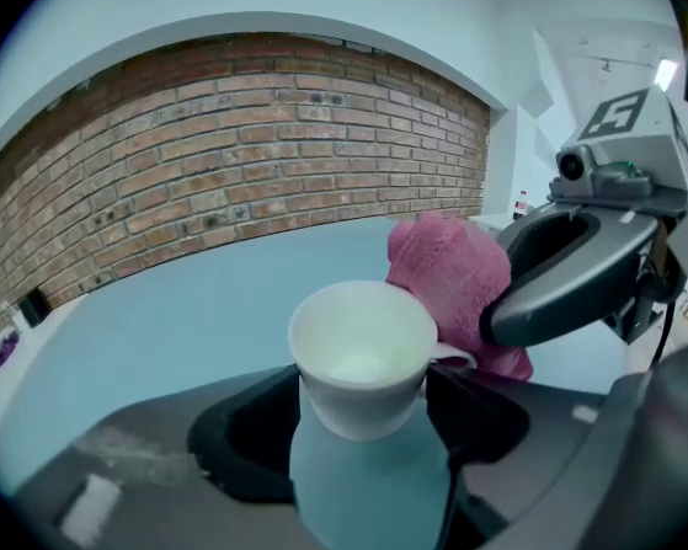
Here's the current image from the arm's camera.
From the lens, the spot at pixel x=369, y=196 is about 68.0 cm away.
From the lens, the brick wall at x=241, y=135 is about 42.8 cm away.
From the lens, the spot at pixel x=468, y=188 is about 89.0 cm away.
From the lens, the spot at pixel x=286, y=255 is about 43.5 cm away.
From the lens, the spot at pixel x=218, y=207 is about 48.7 cm away.
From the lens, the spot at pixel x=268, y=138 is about 46.1 cm away.
